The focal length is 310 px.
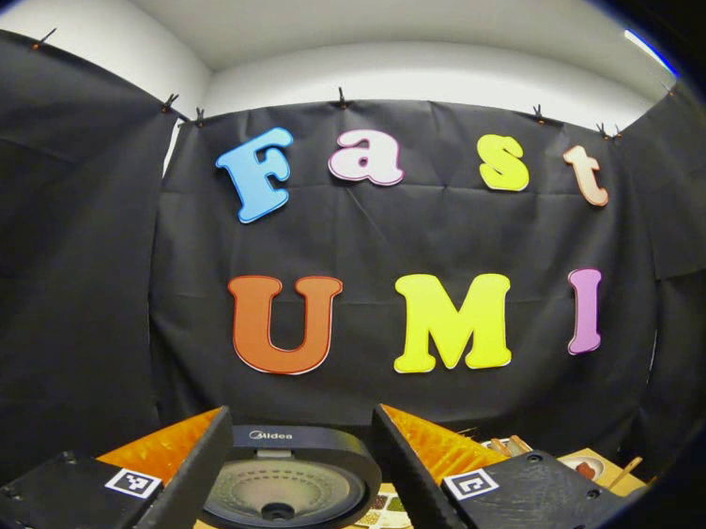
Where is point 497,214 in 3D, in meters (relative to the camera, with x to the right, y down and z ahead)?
(0.470, -0.187, 0.881)

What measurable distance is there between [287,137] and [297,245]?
46.8 centimetres

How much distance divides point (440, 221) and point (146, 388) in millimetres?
1059

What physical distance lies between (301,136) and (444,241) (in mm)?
634

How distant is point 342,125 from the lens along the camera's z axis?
983mm

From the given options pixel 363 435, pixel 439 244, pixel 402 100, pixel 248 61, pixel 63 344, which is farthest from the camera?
pixel 248 61

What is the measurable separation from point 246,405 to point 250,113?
1.19m

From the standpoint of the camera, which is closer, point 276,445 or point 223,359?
point 276,445

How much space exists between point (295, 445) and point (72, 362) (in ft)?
2.33

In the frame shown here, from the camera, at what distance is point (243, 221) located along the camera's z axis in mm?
878

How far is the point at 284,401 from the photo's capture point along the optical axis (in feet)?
2.36

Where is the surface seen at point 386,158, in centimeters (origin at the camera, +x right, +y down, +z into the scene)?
(11.8, -39.9, 93.4)

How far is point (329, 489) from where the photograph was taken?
20.6cm

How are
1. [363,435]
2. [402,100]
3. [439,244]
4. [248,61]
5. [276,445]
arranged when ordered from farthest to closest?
1. [248,61]
2. [402,100]
3. [439,244]
4. [363,435]
5. [276,445]

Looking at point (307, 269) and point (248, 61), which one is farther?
point (248, 61)

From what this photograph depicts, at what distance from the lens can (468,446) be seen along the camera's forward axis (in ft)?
0.31

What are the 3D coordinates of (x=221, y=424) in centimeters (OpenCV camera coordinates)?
(-6.1, 8.7, 11.3)

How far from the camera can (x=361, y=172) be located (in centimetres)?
91.6

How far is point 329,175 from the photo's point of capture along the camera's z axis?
3.019 ft

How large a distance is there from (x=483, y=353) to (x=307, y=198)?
2.433 ft

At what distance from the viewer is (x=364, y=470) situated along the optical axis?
208mm

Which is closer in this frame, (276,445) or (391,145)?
(276,445)

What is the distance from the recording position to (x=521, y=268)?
0.84m
